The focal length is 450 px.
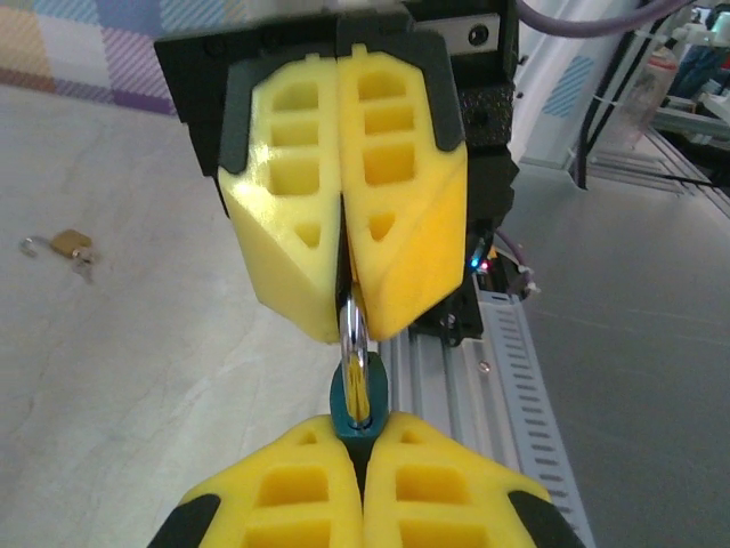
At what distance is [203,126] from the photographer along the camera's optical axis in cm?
13.5

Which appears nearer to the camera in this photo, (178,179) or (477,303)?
(477,303)

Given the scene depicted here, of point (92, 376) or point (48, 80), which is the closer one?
point (92, 376)

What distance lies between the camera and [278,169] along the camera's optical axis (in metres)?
0.09

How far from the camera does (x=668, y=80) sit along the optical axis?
852 millimetres

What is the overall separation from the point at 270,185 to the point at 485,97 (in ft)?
0.27

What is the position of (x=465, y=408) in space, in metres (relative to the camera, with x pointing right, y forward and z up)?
(0.085, 0.355, -0.105)

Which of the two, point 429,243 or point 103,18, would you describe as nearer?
point 429,243

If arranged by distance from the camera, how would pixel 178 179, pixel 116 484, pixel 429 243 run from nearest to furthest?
pixel 429 243
pixel 116 484
pixel 178 179

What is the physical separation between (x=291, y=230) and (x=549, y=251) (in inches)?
20.51

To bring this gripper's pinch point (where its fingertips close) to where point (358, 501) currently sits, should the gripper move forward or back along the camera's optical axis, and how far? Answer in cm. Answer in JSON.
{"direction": "back", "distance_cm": 3.1}

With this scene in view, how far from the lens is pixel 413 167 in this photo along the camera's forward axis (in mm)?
90

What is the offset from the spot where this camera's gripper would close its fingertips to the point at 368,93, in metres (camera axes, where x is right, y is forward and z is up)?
(0.002, 0.009, 0.077)

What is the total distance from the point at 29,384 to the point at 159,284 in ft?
0.40

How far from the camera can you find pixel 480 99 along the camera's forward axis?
5.29 inches

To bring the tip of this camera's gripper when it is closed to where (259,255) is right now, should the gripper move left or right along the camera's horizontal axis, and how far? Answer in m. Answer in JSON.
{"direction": "left", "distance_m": 0.020}

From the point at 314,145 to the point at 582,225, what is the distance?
0.60 m

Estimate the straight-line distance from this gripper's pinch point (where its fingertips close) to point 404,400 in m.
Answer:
0.27

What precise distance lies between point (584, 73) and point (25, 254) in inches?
28.27

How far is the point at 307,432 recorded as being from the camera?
3.27 inches

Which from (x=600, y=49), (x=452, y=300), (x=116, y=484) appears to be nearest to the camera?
(x=116, y=484)

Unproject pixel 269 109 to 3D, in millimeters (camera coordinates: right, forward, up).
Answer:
(-19, 97, 36)

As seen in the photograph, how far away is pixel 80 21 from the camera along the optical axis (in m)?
0.63

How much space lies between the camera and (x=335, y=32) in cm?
11.8

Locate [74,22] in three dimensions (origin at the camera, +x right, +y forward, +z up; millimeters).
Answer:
(-404, 631, 360)

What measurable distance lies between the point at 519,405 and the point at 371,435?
0.32 metres

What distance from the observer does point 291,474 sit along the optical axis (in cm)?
7.1
